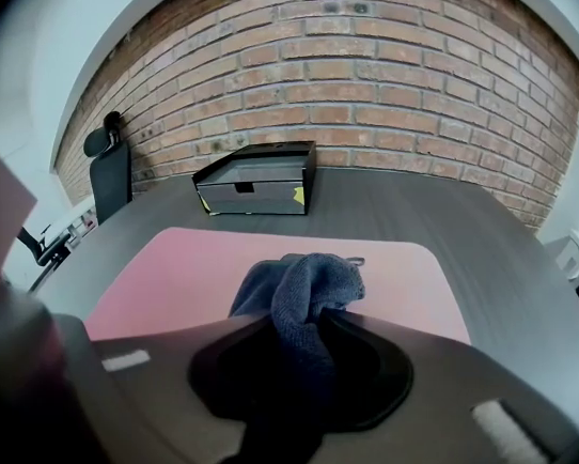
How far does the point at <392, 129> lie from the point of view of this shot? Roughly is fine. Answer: 33 centimeters
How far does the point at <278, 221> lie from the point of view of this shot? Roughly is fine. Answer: 25 centimeters
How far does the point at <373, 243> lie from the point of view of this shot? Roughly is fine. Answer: 19 centimeters
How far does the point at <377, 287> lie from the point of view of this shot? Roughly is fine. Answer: 15 centimeters
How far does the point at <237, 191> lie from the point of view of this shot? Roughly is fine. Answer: 26 centimeters
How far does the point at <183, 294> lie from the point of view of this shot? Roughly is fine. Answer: 16 centimeters
